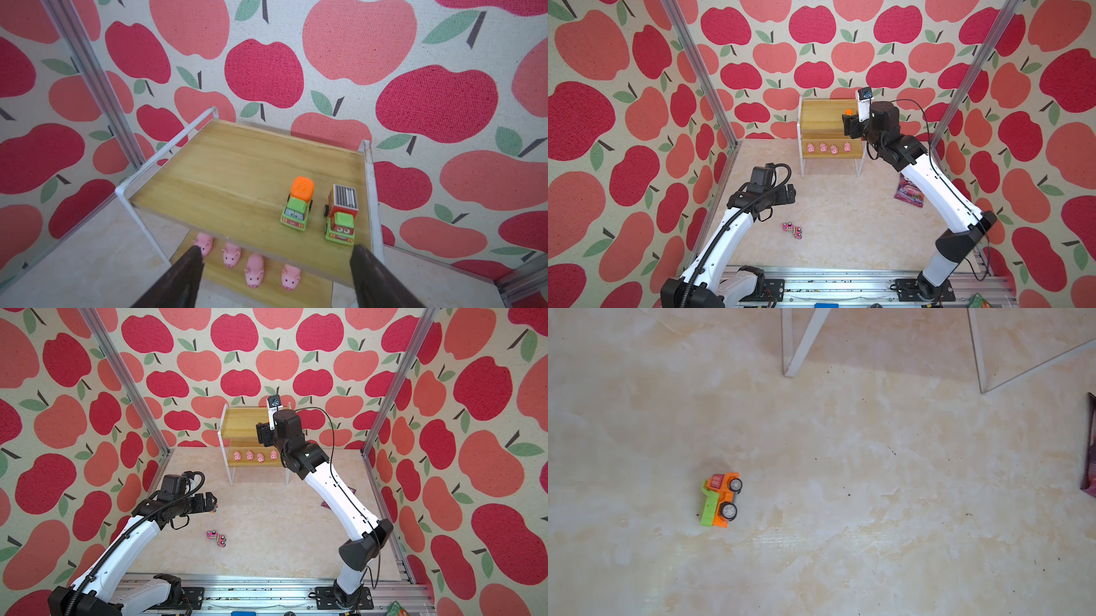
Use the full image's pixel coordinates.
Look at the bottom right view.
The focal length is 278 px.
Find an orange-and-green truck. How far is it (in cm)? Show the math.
Position in the image: (720, 500)
Edge pixels: (720, 526), (722, 474)
Apparent span = √((722 − 720)² + (526 − 474)²) = 52 px
Real span ≈ 4.3 cm
Depth = focal length × real span ÷ apparent span = 278 × 4.3 ÷ 52 = 23.0 cm
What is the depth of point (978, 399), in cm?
38.4
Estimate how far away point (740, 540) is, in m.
0.265
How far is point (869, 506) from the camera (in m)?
0.309
